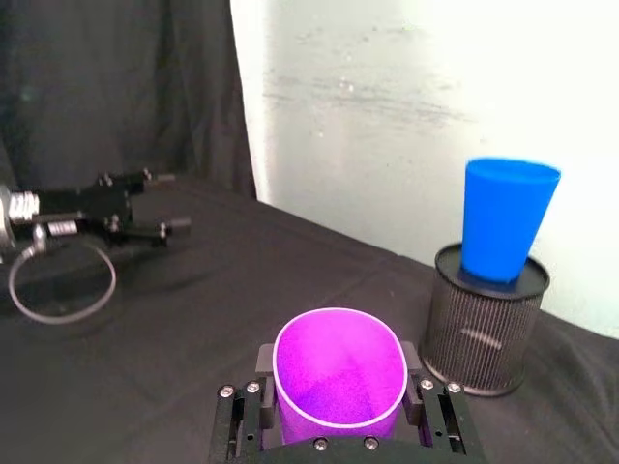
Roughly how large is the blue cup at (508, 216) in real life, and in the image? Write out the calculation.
Physical span ≈ 9.5 cm
Edges: (503, 281), (514, 160)
Apparent span = sqrt((514 - 503)^2 + (281 - 160)^2) = 121 px
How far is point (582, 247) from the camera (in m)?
0.619
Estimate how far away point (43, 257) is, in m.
0.502
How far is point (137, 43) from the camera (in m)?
0.793
